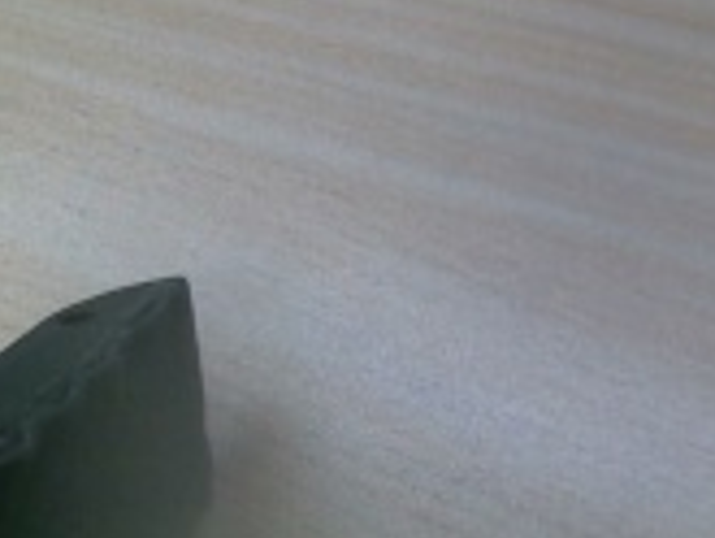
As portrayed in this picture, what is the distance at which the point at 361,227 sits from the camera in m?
0.121

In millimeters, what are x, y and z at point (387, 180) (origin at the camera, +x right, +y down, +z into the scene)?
(4, -11, 123)

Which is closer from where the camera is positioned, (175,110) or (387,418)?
(387,418)

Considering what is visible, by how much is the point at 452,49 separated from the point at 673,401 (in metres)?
0.058

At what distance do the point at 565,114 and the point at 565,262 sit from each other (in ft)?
0.072

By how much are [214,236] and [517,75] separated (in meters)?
0.045

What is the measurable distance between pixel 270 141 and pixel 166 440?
0.053 metres

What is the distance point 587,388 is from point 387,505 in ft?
0.084

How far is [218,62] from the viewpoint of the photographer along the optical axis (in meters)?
0.137

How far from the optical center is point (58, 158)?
13.4 cm

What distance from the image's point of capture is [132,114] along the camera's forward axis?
0.443ft

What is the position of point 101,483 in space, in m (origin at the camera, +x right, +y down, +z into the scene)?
(-0.019, 0.016, 0.078)

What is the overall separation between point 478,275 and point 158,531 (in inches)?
1.88

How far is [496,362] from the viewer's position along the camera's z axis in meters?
0.109

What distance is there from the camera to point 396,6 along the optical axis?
0.447 feet

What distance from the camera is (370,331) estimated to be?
0.375 ft

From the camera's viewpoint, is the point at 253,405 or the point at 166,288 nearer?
the point at 166,288

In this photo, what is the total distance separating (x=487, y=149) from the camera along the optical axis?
0.403ft

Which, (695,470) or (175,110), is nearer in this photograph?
(695,470)

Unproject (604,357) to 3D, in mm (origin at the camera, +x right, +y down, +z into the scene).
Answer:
(29, 10, 107)

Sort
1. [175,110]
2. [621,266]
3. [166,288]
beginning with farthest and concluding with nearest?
[175,110]
[621,266]
[166,288]

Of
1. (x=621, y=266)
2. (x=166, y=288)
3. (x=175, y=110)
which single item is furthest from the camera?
(x=175, y=110)

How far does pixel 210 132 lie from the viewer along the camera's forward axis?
132 mm
